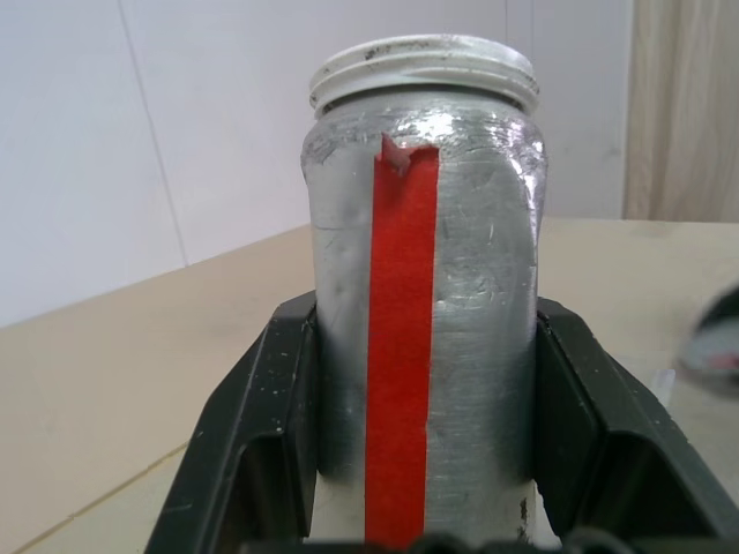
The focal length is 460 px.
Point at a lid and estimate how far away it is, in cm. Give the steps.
Location: (460, 60)
Opposite edges: (313, 77), (532, 72)
Size in the image = √((532 − 313)² + (77 − 72)²) = 219 px
Physical size ≈ 3.5 cm
Distance = focal length × physical size / size in the image = 460 × 3.5 / 219 = 7.4 cm
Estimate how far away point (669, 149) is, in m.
1.056
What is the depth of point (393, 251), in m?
0.065
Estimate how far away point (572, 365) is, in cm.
6.6
